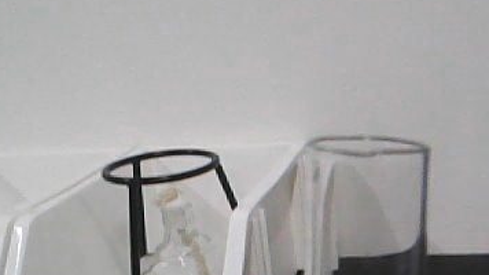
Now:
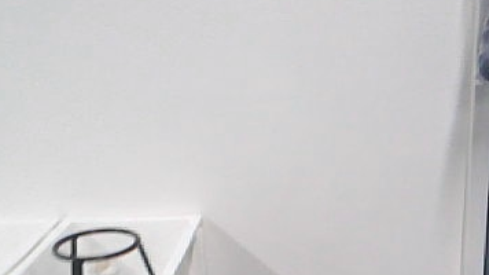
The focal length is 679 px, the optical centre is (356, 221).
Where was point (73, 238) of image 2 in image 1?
[135, 161]
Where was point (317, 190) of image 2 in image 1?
[466, 101]
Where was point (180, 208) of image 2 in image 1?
[281, 131]
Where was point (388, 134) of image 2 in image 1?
out of view
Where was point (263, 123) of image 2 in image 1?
[389, 4]
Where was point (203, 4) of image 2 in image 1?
out of view
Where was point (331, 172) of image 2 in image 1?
[486, 74]
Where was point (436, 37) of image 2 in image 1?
out of view
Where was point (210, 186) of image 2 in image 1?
[319, 99]
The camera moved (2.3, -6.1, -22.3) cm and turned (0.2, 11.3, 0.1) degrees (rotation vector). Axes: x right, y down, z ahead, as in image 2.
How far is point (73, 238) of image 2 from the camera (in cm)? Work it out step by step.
Same point in image 1: (135, 161)
Lens distortion: small
Corrected for the turn = (135, 161) rotated by (-0.2, -11.3, -0.1) degrees = (-26, 159)
Disparity in x = -26 - 73 = -99 px
Pixels from centre = -26 - 356 = -382 px
Depth = (focal length * move right - pixels from centre * move ahead) / disparity = (679 * 2.3 - (-382) * (-22.3)) / (-99) = (1561.7 - 8518.6) / (-99) = -6956.9 / (-99) = 70.3 cm
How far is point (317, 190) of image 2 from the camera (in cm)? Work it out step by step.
Same point in image 1: (466, 101)
Lens distortion: small
Corrected for the turn = (466, 101) rotated by (-0.2, -11.3, -0.1) degrees = (331, 105)
Disparity in y = 105 - 190 = -85 px
Pixels from centre = 105 - 221 = -116 px
Depth = (focal length * move down - pixels from centre * move ahead) / disparity = (679 * (-6.1) - (-116) * (-22.3)) / (-85) = (-4141.9 - 2586.8) / (-85) = -6728.7 / (-85) = 79.2 cm
